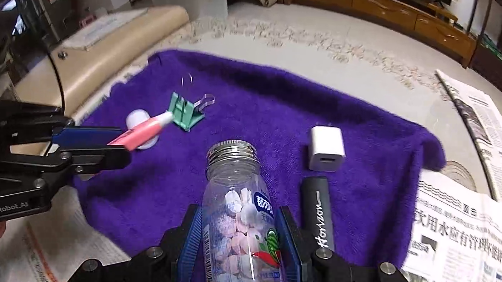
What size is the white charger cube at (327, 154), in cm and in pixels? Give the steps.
Physical size ≈ 3.7 cm
Endpoints: (327, 126), (327, 171)
Size in pixels = 171 - 126 = 45 px
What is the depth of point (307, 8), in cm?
151.6
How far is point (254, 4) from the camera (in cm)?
166.3
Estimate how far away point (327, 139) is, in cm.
16.6
